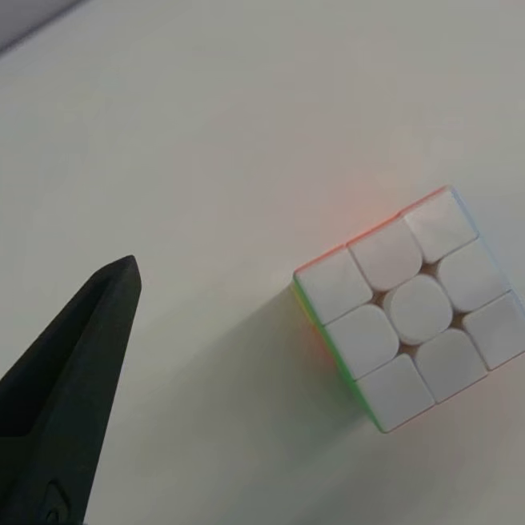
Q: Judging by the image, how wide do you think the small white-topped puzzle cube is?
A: The small white-topped puzzle cube: about 0.057 metres.
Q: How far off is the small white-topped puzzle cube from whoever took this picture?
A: Its depth is about 0.156 metres.
